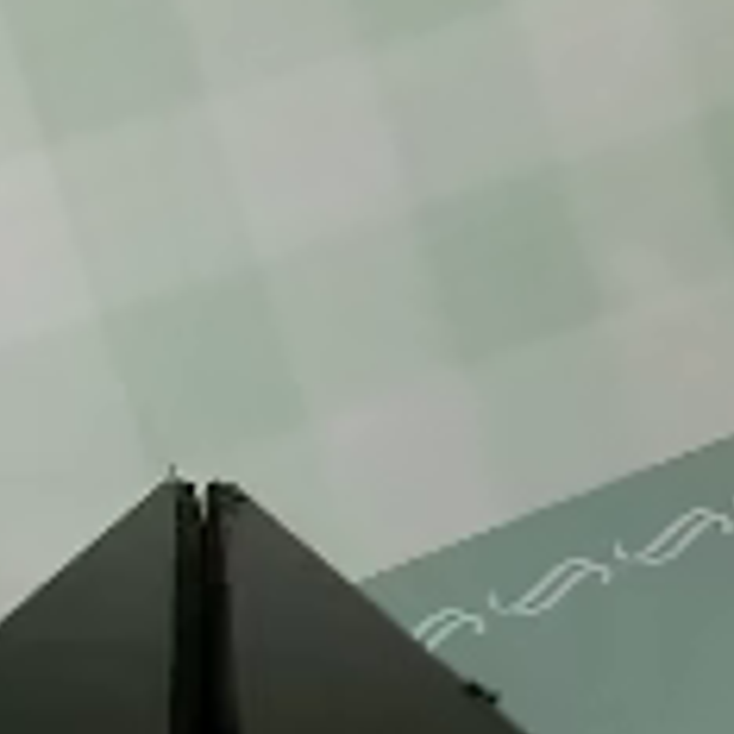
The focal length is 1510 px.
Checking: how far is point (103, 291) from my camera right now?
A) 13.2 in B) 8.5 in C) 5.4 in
A) 13.2 in
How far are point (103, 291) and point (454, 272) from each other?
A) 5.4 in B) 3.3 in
B) 3.3 in
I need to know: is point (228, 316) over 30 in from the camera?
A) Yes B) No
B) No
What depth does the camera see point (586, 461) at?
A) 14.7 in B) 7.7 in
A) 14.7 in
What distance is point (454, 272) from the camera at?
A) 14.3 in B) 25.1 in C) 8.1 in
A) 14.3 in
